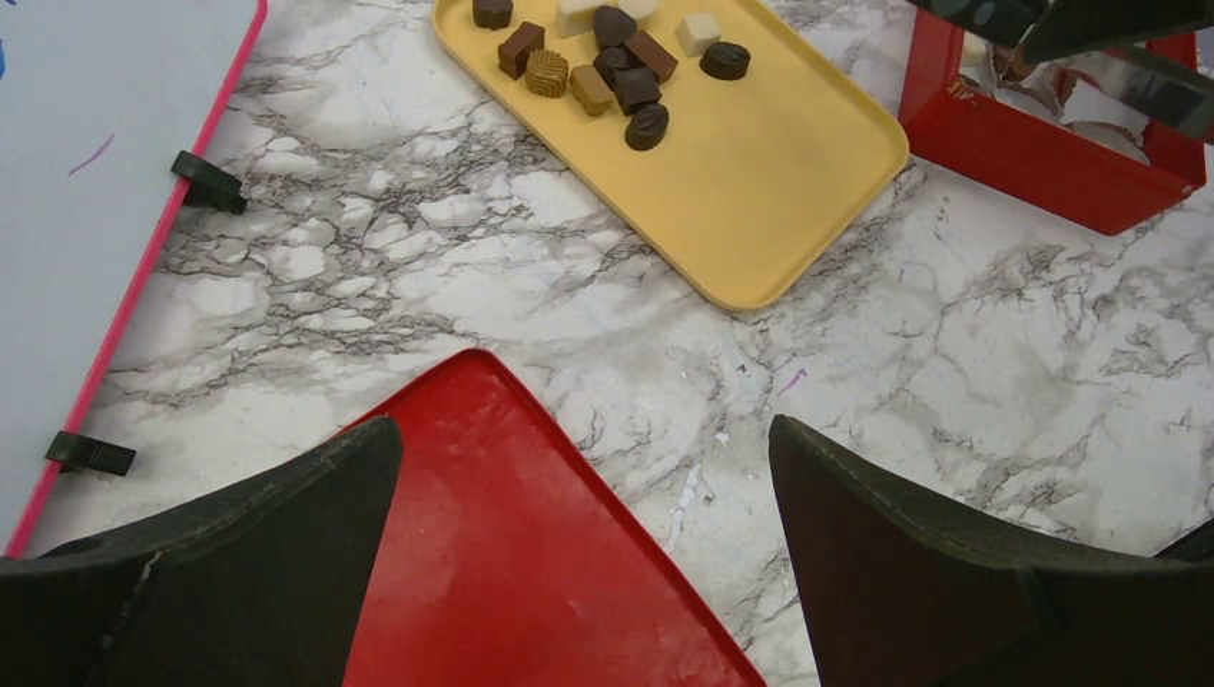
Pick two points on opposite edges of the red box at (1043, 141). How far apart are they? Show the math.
True span ≈ 20.8 cm
Endpoints: (906, 76), (1175, 204)
Apparent span = √((1175 − 906)² + (204 − 76)²) = 298 px
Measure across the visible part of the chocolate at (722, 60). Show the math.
True span ≈ 3.5 cm
Endpoints: (700, 60), (749, 60)
Apparent span = 749 − 700 = 49 px
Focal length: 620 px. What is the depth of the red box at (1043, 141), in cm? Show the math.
Depth = focal length × true span ÷ apparent span = 620 × 20.8 ÷ 298 = 43.3 cm
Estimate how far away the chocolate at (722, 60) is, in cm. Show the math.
Depth = focal length × true span ÷ apparent span = 620 × 3.5 ÷ 49 = 44.3 cm
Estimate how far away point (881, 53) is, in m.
0.50
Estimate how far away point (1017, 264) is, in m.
0.46
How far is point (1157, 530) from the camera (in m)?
0.40
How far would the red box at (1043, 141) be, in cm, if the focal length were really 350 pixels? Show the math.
Depth = focal length × true span ÷ apparent span = 350 × 20.8 ÷ 298 = 24.4 cm
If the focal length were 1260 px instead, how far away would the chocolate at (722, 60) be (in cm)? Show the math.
Depth = focal length × true span ÷ apparent span = 1260 × 3.5 ÷ 49 = 90.0 cm
